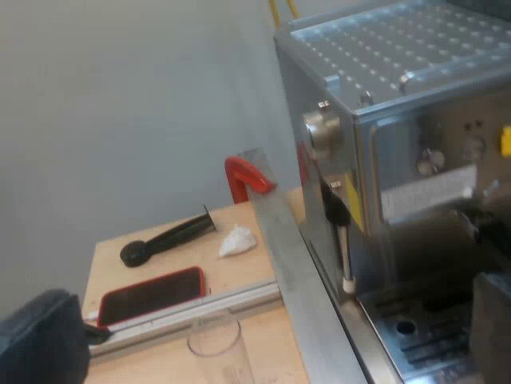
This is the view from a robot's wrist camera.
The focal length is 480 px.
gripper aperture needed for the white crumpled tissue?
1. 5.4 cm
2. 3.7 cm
1
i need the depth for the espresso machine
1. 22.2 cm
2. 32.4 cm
2
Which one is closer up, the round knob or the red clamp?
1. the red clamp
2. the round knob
2
